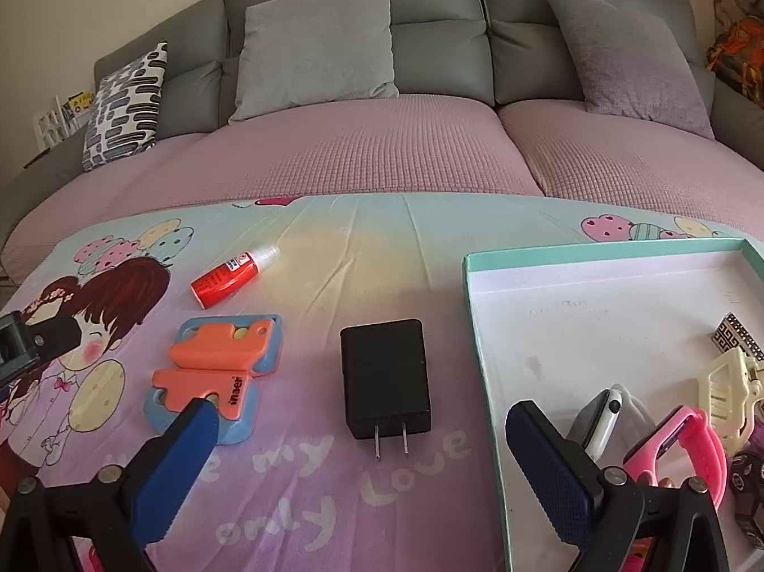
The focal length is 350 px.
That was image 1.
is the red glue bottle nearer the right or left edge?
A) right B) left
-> B) left
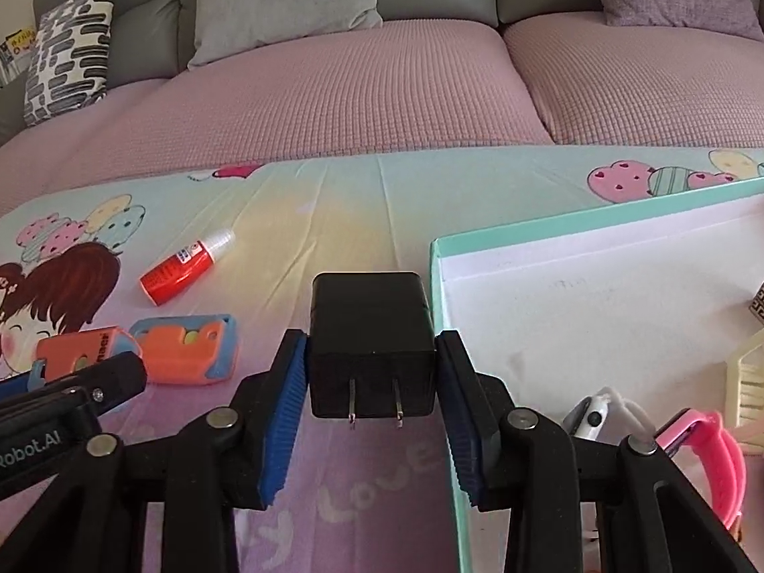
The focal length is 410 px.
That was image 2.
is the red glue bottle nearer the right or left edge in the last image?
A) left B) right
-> A) left
